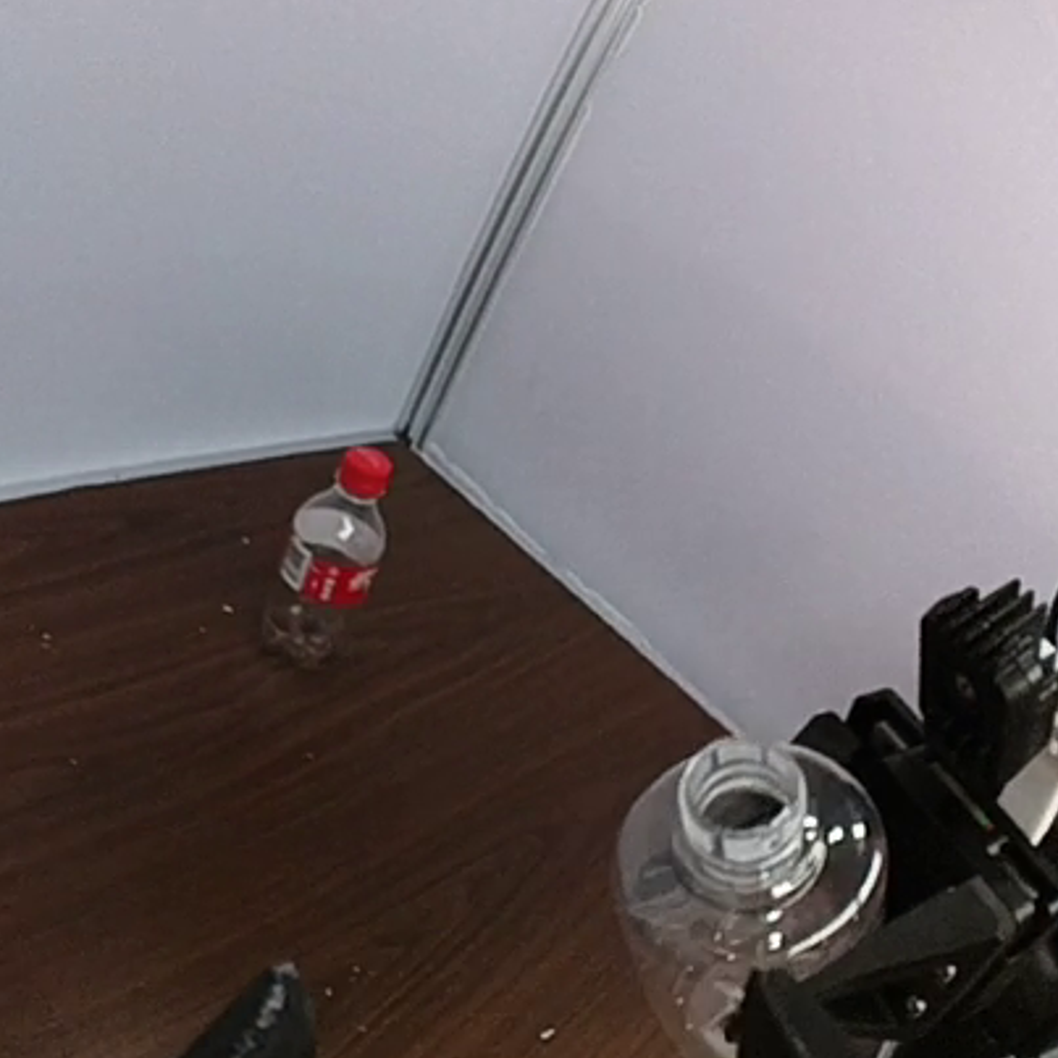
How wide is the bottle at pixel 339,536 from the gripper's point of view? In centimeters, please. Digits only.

5.8

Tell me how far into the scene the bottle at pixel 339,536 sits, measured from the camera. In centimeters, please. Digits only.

54.1

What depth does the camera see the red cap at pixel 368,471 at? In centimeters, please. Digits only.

52.3

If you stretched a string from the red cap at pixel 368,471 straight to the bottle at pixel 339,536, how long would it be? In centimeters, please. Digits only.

4.8

